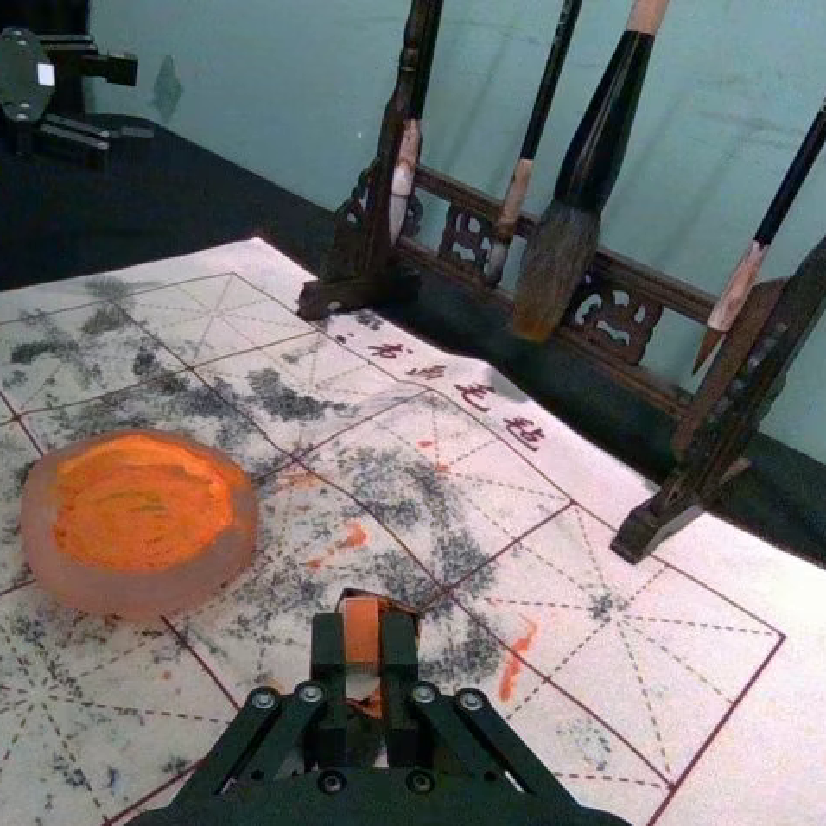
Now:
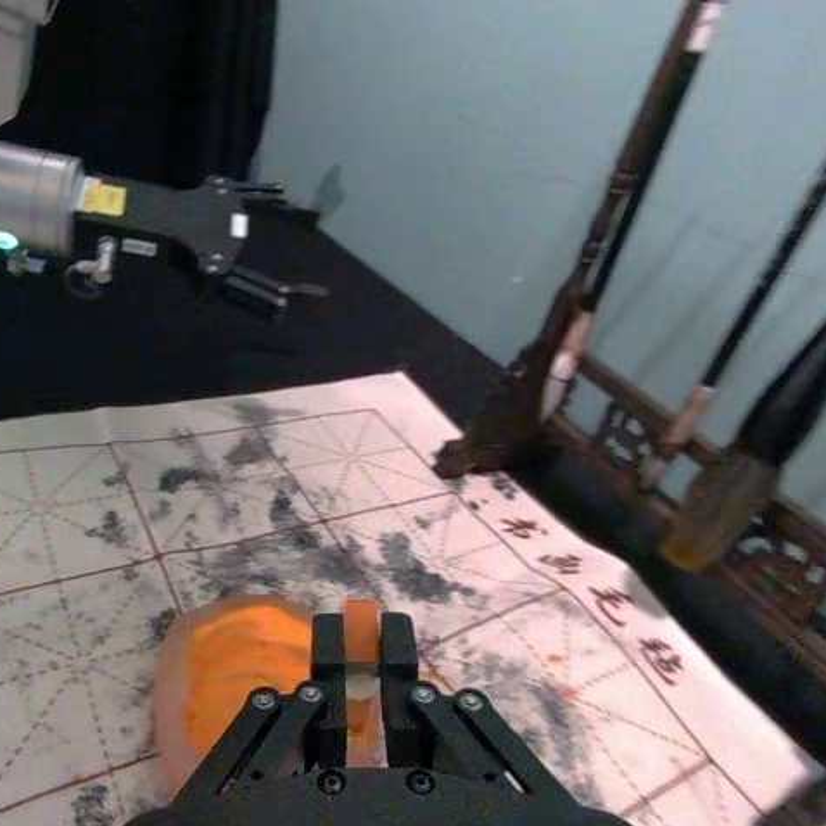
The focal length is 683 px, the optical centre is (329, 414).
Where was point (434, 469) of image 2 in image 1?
[299, 313]
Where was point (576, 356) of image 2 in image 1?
[411, 168]
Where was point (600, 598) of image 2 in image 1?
[465, 392]
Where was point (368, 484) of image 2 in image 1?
[233, 333]
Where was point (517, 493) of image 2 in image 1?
[382, 324]
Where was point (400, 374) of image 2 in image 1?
[256, 238]
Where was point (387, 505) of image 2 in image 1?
[254, 348]
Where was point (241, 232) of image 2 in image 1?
[48, 81]
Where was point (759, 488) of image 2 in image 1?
[582, 236]
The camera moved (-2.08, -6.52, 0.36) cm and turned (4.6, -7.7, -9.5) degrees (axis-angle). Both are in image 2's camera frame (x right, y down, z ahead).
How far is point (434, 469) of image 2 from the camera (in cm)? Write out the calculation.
Match in image 1: (299, 313)
Lens distortion: small
With the camera's turn undone = (299, 313) rotated by (-4.6, 7.7, 9.5) degrees = (403, 372)
Shift in y = 372 - 469 = -97 px
Pixels from centre = 372 - 414 = -42 px
Depth = (focal length * move down - pixels from centre * move ahead) / shift = (683 * (-6.52) - (-42) * 0.36) / (-97) = (-4453.16 - (-15.12)) / (-97) = -4438.04 / (-97) = 45.8 cm
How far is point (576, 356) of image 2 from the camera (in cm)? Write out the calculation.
Match in image 1: (411, 168)
Lens distortion: small
With the camera's turn undone = (411, 168) rotated by (-4.6, 7.7, 9.5) degrees = (538, 246)
Shift in y = 246 - 356 = -110 px
Pixels from centre = 246 - 414 = -168 px
Depth = (focal length * move down - pixels from centre * move ahead) / shift = (683 * (-6.52) - (-168) * 0.36) / (-110) = (-4453.16 - (-60.48)) / (-110) = -4392.68 / (-110) = 39.9 cm
